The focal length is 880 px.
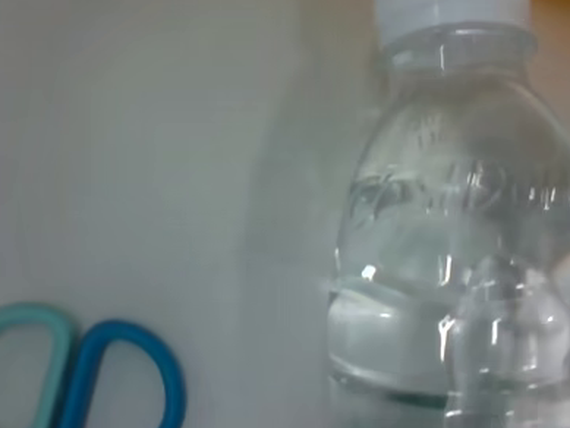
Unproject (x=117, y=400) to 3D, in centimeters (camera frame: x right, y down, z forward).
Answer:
(-3.8, 4.2, 20.4)

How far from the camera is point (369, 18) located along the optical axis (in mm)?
218

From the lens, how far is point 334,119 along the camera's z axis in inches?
8.41

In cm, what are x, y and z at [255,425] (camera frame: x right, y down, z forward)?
(-0.7, 4.7, 20.2)

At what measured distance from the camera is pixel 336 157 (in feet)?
0.696

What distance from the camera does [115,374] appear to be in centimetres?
20.4

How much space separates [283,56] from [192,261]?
5.5 centimetres

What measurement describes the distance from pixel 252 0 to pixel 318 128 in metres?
0.037

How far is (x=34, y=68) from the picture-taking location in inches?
8.56

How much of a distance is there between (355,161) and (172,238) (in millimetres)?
47

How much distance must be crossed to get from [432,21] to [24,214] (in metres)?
0.105

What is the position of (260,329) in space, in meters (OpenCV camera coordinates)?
(-0.006, 0.026, 0.205)

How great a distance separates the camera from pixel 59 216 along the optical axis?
21.1cm

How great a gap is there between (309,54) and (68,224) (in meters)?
0.072

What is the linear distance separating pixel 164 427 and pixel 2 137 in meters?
0.080

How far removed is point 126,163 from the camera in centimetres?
21.3

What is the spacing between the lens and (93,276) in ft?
0.683

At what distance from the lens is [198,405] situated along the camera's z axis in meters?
0.203
